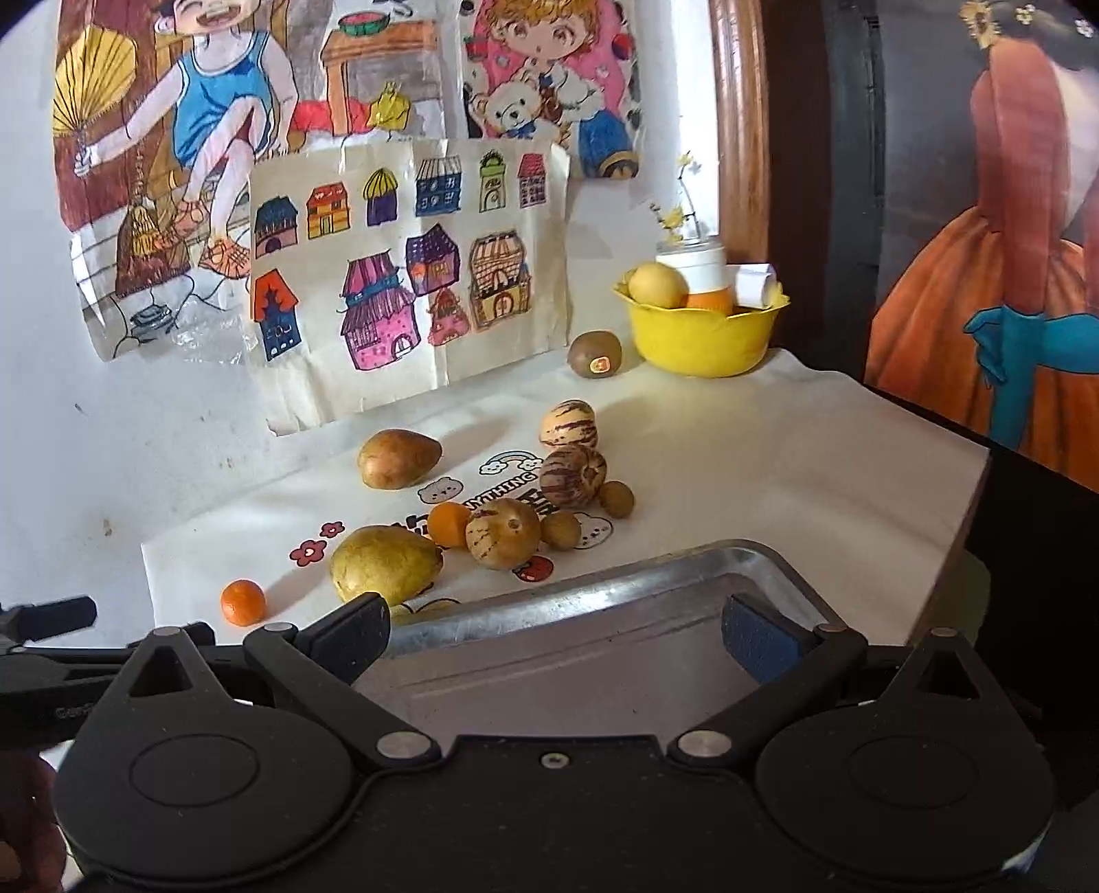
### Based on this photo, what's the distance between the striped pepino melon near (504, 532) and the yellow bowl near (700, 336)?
It comes to 334 mm.

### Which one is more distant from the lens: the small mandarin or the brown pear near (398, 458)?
The brown pear.

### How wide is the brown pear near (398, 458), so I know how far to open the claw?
I'd say 51 mm.

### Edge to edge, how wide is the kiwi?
It measures about 66 mm.

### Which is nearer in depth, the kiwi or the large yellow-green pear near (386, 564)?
The large yellow-green pear is nearer the lens.

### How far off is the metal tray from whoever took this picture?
It's roughly 283 mm from the lens.

